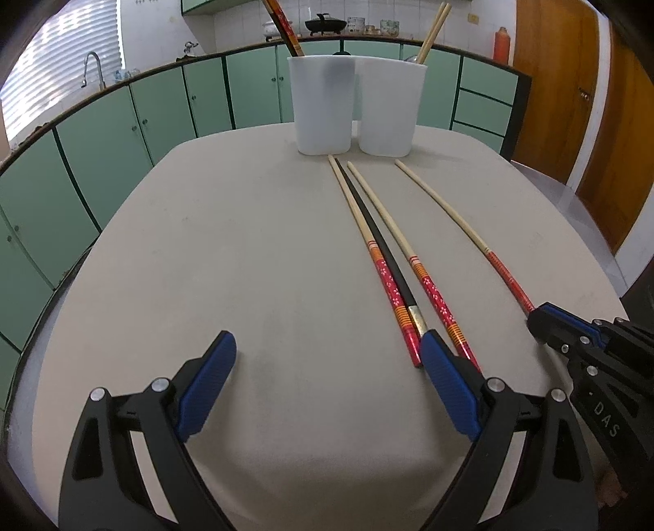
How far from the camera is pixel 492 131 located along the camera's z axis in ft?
3.864

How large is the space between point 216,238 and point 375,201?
13.5cm

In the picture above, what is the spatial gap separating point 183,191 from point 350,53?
155.3 cm

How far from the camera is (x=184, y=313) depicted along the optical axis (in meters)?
0.137

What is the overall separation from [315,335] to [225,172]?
229mm

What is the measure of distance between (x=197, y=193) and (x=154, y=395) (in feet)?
0.745

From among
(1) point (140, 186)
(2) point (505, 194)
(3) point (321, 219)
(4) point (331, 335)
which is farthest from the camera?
(1) point (140, 186)

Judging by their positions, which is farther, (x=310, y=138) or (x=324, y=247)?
(x=310, y=138)

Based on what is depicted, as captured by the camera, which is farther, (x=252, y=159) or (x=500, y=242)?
(x=252, y=159)

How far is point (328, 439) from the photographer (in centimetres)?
9.3

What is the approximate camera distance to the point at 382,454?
0.087 m

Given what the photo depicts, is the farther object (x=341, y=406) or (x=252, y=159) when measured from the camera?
(x=252, y=159)

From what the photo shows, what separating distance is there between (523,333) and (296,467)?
15.1 centimetres

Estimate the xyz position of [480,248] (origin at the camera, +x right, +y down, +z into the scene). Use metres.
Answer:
(0.119, -0.015, 0.170)

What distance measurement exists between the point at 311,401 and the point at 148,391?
72 millimetres

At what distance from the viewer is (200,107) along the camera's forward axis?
134.8 cm

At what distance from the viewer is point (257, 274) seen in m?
0.158

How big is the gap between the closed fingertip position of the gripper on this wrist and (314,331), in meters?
0.008

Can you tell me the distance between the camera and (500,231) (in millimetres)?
187

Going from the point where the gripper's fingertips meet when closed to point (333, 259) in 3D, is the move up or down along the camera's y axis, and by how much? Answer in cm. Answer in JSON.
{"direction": "up", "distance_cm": 4.0}

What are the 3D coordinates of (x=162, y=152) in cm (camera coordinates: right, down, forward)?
(-102.6, -71.7, 118.3)

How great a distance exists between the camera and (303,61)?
0.614 feet

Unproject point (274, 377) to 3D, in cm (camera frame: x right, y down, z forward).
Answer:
(-2.7, 5.4, 11.3)

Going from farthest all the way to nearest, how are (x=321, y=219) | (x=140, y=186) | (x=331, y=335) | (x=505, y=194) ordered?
1. (x=140, y=186)
2. (x=505, y=194)
3. (x=321, y=219)
4. (x=331, y=335)

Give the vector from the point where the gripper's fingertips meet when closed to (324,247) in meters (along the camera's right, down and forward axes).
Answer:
(-0.003, -0.049, 0.042)

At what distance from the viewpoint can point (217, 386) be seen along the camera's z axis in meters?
0.089

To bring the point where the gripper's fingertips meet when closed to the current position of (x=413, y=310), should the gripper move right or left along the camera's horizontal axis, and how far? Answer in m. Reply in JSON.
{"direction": "right", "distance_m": 0.047}
